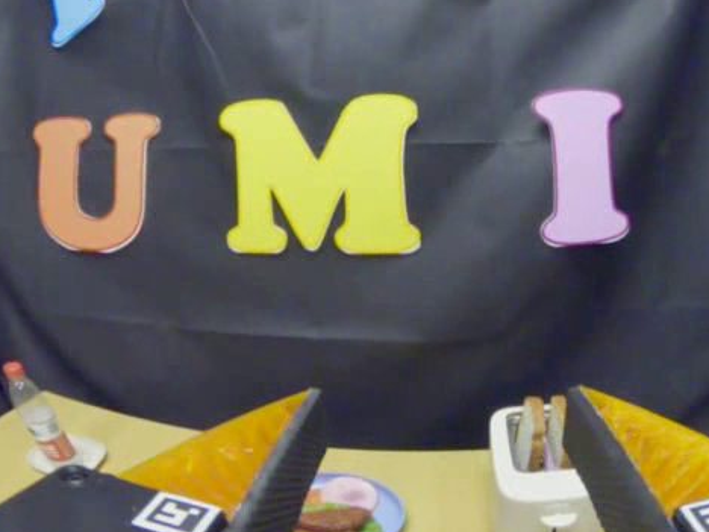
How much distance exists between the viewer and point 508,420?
57.3cm

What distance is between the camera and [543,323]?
2.585 feet

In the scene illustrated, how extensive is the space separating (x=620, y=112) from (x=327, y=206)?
529 millimetres

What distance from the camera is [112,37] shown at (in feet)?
2.591

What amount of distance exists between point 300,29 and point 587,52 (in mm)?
506

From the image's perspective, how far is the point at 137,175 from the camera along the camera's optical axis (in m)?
0.832

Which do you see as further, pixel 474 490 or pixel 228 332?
pixel 228 332

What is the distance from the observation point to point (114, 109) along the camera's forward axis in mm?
815

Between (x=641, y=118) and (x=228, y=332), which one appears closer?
(x=641, y=118)

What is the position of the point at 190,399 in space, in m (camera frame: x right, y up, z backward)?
(-0.334, -0.310, -0.898)

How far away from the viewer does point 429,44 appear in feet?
2.401

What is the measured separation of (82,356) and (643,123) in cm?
121.4

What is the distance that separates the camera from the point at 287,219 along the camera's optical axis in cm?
82.1

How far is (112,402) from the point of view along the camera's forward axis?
0.930 meters

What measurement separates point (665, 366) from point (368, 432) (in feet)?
1.863

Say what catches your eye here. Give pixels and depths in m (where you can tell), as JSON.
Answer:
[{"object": "small bottle", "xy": [43, 419]}, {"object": "white toaster", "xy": [544, 502], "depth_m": 0.409}]

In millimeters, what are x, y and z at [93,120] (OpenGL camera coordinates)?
(-534, 290, -824)

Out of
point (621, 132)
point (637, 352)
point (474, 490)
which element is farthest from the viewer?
point (637, 352)
